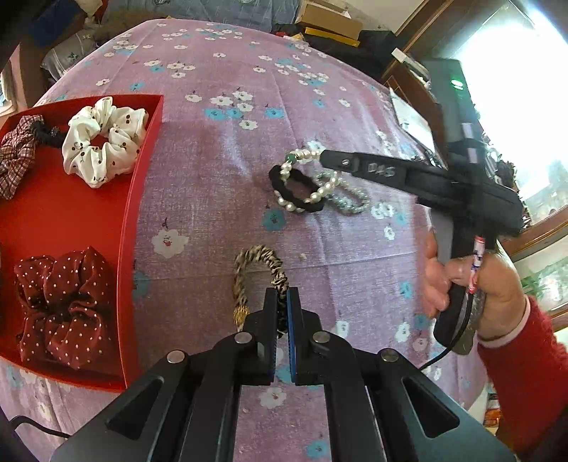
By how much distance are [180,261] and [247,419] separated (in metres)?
0.129

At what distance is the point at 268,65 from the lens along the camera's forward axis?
302mm

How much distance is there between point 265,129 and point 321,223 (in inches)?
4.91

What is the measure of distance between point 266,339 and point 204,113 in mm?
232

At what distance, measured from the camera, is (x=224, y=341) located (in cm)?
7.6

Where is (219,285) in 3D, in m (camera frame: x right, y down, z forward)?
(-0.046, 0.035, 0.151)

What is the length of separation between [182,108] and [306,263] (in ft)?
0.700

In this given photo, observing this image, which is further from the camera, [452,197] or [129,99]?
[129,99]

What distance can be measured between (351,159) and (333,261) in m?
0.096

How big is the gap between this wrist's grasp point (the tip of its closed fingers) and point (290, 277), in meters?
0.045

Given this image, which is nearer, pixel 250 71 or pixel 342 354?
pixel 342 354

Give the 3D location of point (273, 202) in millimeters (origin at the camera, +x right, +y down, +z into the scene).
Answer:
(-8, -31, 195)

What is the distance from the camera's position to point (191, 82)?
0.217 meters

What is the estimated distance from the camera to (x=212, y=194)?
0.174 meters

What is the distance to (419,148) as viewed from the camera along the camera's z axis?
1.356 ft

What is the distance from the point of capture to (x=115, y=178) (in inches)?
5.41

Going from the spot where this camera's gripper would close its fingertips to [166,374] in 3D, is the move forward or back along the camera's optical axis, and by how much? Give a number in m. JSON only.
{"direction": "back", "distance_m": 0.075}

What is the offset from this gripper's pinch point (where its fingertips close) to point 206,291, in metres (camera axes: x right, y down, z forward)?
(-0.054, 0.004, 0.014)

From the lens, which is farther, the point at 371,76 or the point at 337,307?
the point at 371,76

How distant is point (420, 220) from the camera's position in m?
0.289

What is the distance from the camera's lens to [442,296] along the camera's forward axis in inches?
5.02

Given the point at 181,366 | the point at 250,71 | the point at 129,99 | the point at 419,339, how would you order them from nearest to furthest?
the point at 181,366 < the point at 129,99 < the point at 419,339 < the point at 250,71

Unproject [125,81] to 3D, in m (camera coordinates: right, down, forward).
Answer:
(-0.212, -0.210, 0.178)

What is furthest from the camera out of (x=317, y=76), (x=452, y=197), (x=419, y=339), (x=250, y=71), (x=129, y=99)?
(x=317, y=76)

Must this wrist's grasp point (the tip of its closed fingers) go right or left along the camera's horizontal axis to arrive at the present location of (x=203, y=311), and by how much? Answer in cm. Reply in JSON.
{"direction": "left", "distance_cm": 5.5}

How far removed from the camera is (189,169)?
174 mm

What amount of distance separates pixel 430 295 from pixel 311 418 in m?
0.137
